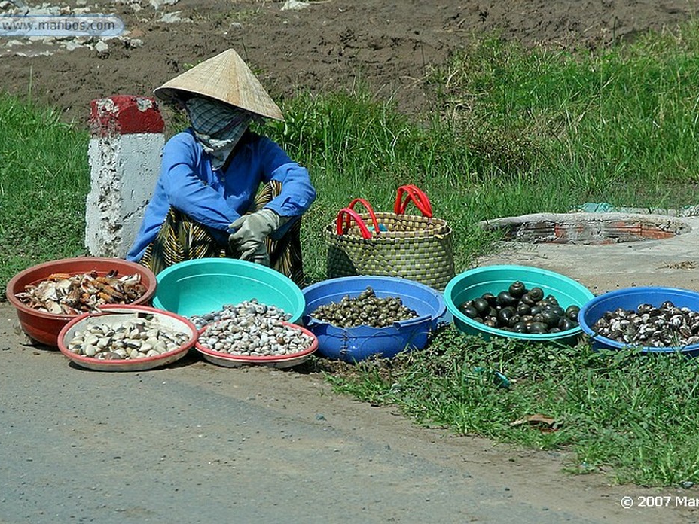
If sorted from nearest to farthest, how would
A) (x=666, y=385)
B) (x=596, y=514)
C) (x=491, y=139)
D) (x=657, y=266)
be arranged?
(x=596, y=514)
(x=666, y=385)
(x=657, y=266)
(x=491, y=139)

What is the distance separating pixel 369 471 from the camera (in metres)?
8.21

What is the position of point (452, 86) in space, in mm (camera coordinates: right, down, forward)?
(1157, -1979, 25058)

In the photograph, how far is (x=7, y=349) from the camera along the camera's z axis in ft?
36.8

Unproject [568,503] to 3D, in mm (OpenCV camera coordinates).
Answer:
(755, 833, 7684)

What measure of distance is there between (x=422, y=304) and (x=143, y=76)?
13.8 metres

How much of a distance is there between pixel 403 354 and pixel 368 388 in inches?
27.1

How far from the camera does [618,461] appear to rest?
27.3ft

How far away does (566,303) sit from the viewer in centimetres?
1183

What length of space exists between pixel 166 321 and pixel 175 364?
30 centimetres

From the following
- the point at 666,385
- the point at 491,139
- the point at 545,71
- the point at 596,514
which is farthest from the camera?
the point at 545,71

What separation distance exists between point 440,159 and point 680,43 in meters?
7.30

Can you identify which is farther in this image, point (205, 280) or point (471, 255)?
point (471, 255)

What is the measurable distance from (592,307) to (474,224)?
5.67 meters

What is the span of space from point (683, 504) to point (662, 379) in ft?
6.31

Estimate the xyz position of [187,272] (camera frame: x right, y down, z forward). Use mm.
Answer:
(-843, 53, 11629)

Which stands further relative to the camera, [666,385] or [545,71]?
[545,71]

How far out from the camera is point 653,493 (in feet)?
25.7

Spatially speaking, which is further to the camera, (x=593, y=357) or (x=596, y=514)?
(x=593, y=357)

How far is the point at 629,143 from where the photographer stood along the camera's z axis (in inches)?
836

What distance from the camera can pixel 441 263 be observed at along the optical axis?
40.1 feet

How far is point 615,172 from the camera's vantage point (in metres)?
20.3

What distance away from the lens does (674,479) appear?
26.1 feet
